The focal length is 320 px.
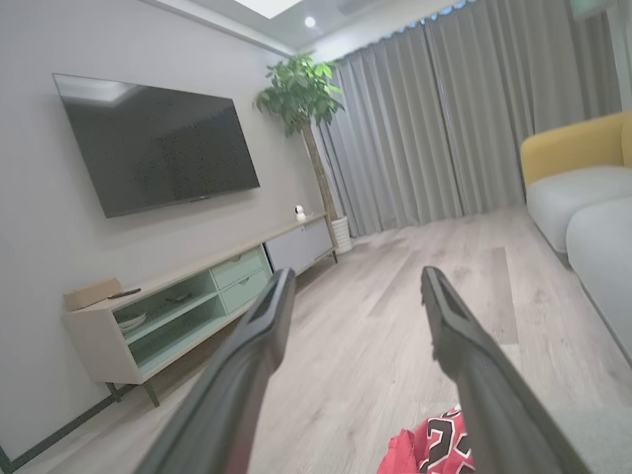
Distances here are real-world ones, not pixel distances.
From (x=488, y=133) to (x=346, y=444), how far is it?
3.27 m

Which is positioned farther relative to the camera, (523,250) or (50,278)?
(523,250)

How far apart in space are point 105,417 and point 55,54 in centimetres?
180.6

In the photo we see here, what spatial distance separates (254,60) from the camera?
3173 millimetres

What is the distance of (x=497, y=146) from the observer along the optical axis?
3.14 m

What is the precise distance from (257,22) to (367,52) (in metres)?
1.19

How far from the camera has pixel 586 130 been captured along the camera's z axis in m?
2.06

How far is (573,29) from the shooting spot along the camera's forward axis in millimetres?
2626

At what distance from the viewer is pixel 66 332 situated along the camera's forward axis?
5.195 feet

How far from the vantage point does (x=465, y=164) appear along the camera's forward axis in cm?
332.7

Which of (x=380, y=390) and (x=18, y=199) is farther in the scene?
(x=18, y=199)

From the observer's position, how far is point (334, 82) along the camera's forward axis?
3.81 meters

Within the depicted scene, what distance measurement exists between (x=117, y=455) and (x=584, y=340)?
174.1 cm

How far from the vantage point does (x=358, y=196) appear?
4.01 m

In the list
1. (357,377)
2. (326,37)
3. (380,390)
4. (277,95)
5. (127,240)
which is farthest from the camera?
(326,37)

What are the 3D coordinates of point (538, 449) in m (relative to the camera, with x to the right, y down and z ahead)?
(0.037, 0.036, 0.047)

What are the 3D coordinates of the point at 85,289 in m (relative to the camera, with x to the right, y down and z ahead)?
(-1.062, 0.249, 1.597)

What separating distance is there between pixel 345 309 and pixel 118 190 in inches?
54.35

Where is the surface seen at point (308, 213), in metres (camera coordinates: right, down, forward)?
(-0.067, -0.244, 3.482)

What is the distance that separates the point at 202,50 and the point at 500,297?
8.970 ft

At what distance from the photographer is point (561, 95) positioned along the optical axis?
277.9 cm

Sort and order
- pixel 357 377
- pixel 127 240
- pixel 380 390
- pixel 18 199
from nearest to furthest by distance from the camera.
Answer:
1. pixel 380 390
2. pixel 357 377
3. pixel 18 199
4. pixel 127 240

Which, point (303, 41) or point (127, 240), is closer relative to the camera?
point (127, 240)
